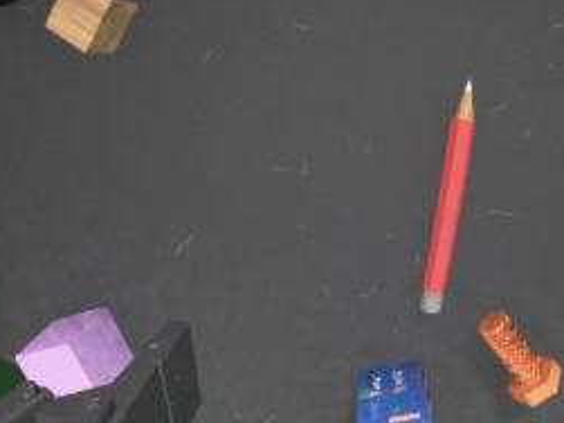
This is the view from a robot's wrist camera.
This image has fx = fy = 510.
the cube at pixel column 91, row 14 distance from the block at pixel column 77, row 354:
16.1 centimetres.
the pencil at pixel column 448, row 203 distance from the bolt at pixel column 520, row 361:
8.9 centimetres.
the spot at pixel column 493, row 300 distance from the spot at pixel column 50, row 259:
24.2 centimetres.
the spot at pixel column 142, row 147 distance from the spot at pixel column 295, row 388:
15.0 centimetres.
